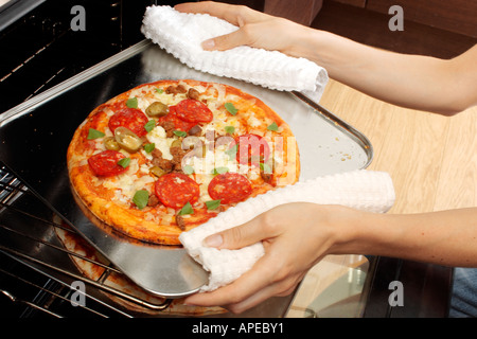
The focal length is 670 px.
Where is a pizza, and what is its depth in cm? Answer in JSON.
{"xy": [177, 156], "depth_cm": 82.3}
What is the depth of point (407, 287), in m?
0.779
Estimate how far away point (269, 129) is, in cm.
85.7
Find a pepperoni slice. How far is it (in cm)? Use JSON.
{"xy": [229, 188], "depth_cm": 79.9}
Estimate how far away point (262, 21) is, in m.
0.917
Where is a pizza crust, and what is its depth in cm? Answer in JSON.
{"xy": [162, 215], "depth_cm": 77.6}
